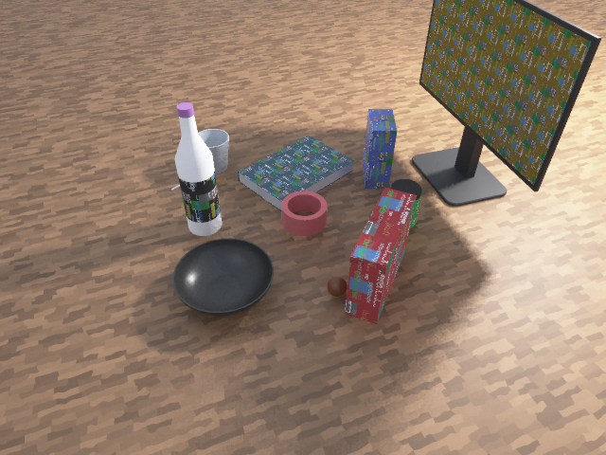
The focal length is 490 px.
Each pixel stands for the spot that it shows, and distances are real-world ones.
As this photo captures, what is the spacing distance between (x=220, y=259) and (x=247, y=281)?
0.079 meters

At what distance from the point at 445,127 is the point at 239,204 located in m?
0.680

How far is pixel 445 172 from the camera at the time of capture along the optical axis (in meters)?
1.263

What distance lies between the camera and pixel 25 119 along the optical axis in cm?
147.0

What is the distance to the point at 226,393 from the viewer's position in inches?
32.09

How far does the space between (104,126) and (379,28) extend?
3.926 feet

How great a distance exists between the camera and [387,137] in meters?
1.129

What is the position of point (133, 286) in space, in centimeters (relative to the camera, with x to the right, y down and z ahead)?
(-34.3, 11.9, 98.7)

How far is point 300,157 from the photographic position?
1.271 m

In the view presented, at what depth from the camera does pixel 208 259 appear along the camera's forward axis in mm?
1015

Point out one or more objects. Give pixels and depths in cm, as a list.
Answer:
- box (379, 255): 83.0 cm
- ball (337, 286): 94.4 cm
- cup (220, 151): 122.0 cm

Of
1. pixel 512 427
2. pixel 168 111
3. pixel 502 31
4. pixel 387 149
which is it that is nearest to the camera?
pixel 512 427

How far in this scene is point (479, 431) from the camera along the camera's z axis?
76.9 centimetres

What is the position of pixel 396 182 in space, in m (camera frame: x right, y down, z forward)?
(0.207, -0.100, 1.086)

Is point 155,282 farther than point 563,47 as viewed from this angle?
Yes

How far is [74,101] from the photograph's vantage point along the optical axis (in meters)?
1.554

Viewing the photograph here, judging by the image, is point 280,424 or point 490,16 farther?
point 490,16

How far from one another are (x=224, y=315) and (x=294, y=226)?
28.5 centimetres
